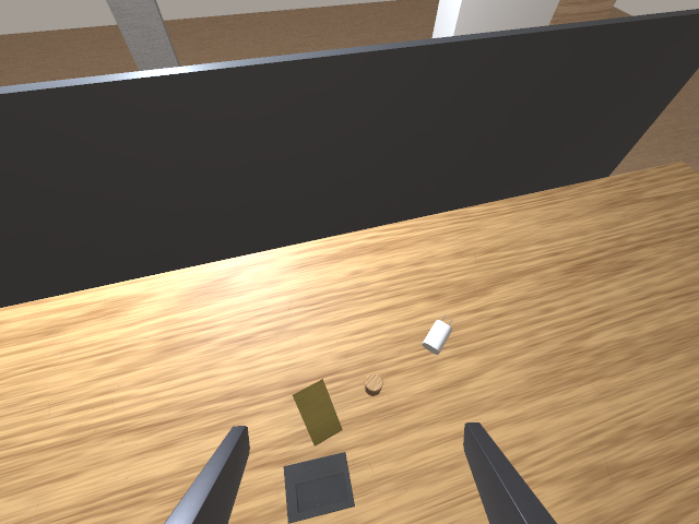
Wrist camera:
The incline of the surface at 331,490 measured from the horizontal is 0°.
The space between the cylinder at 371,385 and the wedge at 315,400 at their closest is 5.2 cm.
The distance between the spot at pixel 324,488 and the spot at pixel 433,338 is 24.7 cm.
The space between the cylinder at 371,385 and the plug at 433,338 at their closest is 8.9 cm.
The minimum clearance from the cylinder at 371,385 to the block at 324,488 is 8.1 cm.
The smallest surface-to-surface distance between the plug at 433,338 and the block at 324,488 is 18.9 cm.
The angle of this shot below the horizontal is 55°.
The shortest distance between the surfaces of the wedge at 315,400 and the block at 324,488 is 1.6 cm.
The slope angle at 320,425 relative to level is 52°.
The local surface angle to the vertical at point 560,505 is 90°.
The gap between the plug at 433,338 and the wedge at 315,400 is 16.4 cm.
